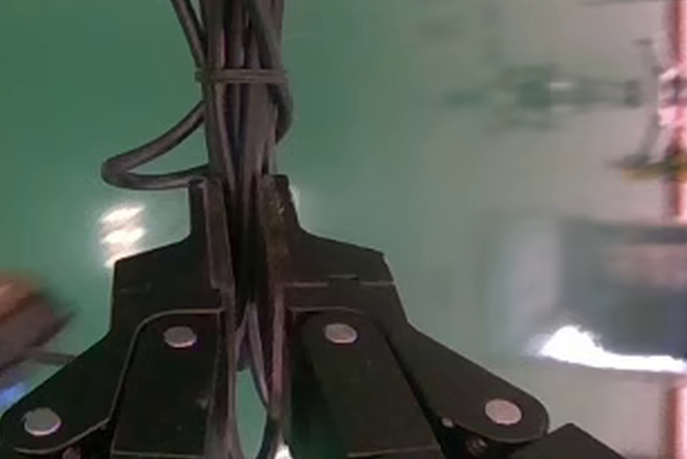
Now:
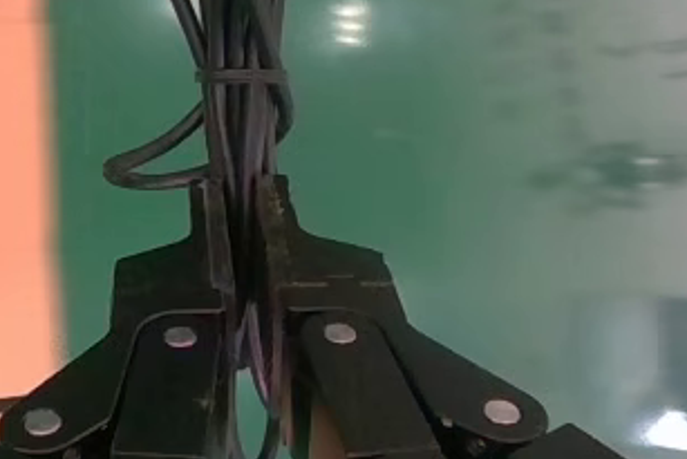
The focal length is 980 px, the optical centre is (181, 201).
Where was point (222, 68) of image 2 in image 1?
on the gripper
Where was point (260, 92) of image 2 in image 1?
on the gripper
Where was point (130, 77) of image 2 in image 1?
out of view
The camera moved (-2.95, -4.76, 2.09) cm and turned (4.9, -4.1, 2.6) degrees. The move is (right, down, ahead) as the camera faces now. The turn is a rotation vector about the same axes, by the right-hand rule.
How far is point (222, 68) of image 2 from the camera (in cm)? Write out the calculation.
Match in image 1: it moves with the camera, so can't triangulate
Depth ≈ 14.7 cm
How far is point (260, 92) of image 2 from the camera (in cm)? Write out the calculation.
Match in image 1: it moves with the camera, so can't triangulate
Depth ≈ 14.5 cm
